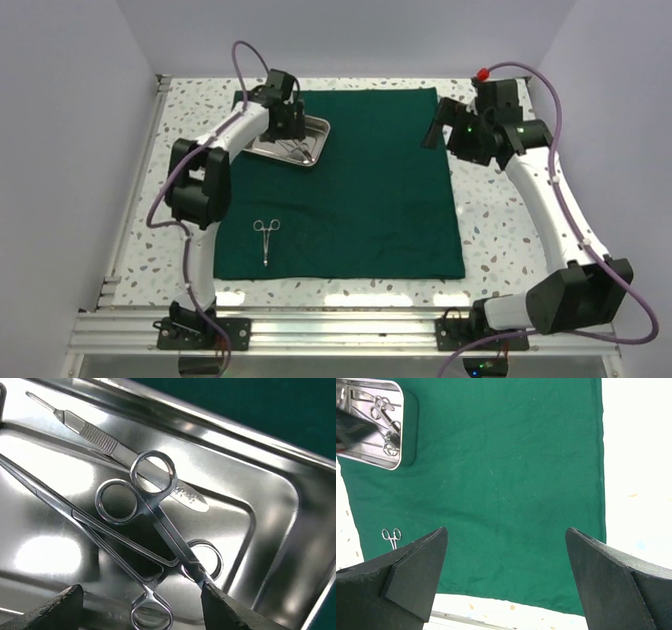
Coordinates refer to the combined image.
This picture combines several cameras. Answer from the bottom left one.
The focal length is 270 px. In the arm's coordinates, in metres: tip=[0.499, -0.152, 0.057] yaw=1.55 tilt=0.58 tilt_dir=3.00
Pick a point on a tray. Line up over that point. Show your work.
Tray: at (326, 515)
Spot straight below the gripper: (140, 563)
Offset right in the image ≈ 0.112 m
Offset up in the image ≈ 0.038 m
Image right, in the arm's axes = (cos(yaw), sin(yaw)) = (cos(1.55), sin(1.55)) = (0.021, 1.000)
Image up, in the arm's axes = (-sin(yaw), cos(yaw)) = (-1.000, 0.021)
Move = offset right × image right + offset up × image up = 0.112 × (0.021, 1.000) + 0.038 × (-1.000, 0.021) = (-0.036, 0.113) m
New position = tip + move = (0.499, -0.152) + (-0.036, 0.113) = (0.463, -0.039) m
Distance to move = √((-0.036)² + 0.113²) = 0.119 m
Lined up before the move (within 0.02 m)? 0.119 ≥ 0.02, so no
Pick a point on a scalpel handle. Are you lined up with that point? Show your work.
Scalpel handle: at (104, 441)
Spot straight below the gripper: (140, 563)
Offset right in the image ≈ -0.021 m
Offset up in the image ≈ 0.081 m
Image right, in the arm's axes = (cos(yaw), sin(yaw)) = (cos(1.55), sin(1.55)) = (0.021, 1.000)
Image up, in the arm's axes = (-sin(yaw), cos(yaw)) = (-1.000, 0.021)
Move = offset right × image right + offset up × image up = -0.021 × (0.021, 1.000) + 0.081 × (-1.000, 0.021) = (-0.081, -0.019) m
New position = tip + move = (0.499, -0.152) + (-0.081, -0.019) = (0.418, -0.171) m
Distance to move = √((-0.081)² + (-0.019)²) = 0.083 m
Lined up (within 0.02 m)? 0.083 ≥ 0.02, so no
